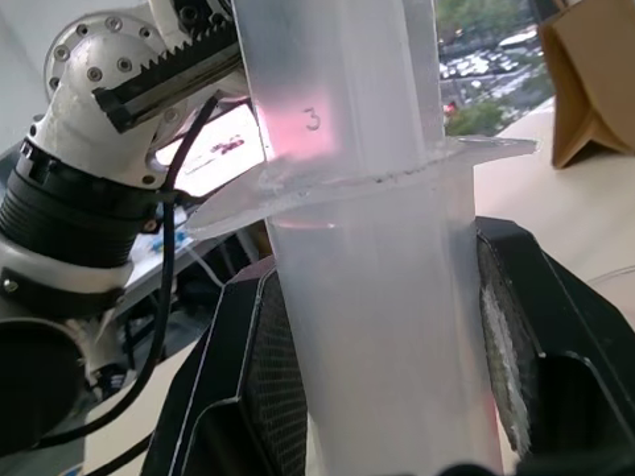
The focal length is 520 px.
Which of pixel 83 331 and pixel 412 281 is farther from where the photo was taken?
pixel 83 331

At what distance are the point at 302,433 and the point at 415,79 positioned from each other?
0.183 ft

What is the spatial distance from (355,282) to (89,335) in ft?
0.711

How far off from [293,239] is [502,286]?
31 mm

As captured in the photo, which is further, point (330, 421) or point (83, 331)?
point (83, 331)

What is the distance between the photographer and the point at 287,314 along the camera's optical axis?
0.084m

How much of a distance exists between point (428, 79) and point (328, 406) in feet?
0.177

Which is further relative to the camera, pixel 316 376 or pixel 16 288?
pixel 16 288

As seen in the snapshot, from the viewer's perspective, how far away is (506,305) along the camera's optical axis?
7.2cm

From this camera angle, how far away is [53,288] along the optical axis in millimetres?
235

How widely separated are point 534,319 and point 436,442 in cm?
3.3

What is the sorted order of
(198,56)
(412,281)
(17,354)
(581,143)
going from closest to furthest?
(412,281), (198,56), (17,354), (581,143)

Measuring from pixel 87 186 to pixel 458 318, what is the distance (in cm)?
19.3

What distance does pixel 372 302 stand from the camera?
0.076 meters

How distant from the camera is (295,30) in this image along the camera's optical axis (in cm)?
7.4

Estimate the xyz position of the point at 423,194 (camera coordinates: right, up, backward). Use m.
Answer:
(0.015, 0.006, -0.072)

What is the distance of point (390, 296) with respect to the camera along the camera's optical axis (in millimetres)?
76

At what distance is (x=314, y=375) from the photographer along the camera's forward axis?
0.085 meters

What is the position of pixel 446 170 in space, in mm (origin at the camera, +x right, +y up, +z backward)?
(18, 10, -73)

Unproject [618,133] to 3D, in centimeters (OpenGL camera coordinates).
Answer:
(31.0, 10.7, -52.0)

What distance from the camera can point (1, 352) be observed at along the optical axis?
0.716 ft

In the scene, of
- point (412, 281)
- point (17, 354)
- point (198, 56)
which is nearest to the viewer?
point (412, 281)

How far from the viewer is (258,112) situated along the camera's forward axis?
3.16 inches
